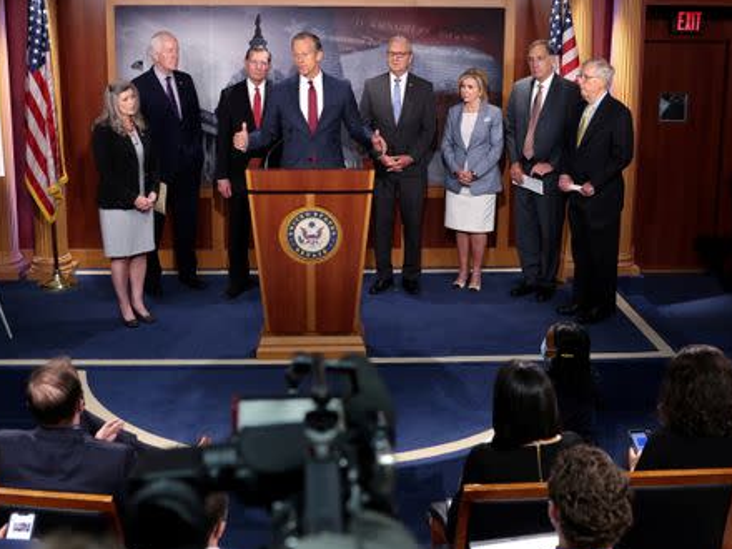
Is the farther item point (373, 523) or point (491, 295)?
point (491, 295)

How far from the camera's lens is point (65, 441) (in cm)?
353

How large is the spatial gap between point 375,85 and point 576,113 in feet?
4.79

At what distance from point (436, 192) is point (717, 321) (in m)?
2.47

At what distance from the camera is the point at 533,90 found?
7.90 m

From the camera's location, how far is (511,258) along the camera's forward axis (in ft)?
29.7

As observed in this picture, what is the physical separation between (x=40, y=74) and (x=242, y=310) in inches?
88.4

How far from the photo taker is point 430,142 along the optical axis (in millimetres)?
8014

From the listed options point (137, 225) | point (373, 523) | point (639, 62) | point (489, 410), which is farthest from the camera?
point (639, 62)

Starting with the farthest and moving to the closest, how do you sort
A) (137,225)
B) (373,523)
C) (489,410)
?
(137,225) > (489,410) > (373,523)

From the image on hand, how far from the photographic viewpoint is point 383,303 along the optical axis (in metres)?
7.89

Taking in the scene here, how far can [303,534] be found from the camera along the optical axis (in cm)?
123

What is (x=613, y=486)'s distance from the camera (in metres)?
2.59

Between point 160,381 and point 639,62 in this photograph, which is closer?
point 160,381

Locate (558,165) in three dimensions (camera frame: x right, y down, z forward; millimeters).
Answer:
(1363, -777, 7827)

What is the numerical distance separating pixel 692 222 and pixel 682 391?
5639 mm

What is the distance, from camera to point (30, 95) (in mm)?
7773

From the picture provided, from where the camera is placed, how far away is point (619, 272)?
8.88 m

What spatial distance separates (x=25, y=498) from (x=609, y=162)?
506 cm

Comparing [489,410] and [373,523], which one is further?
[489,410]

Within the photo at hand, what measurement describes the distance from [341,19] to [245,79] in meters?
0.90

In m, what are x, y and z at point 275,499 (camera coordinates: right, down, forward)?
(-0.11, 0.28, 1.36)

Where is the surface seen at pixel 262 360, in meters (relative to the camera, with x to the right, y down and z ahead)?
(-0.62, 0.51, 6.52)
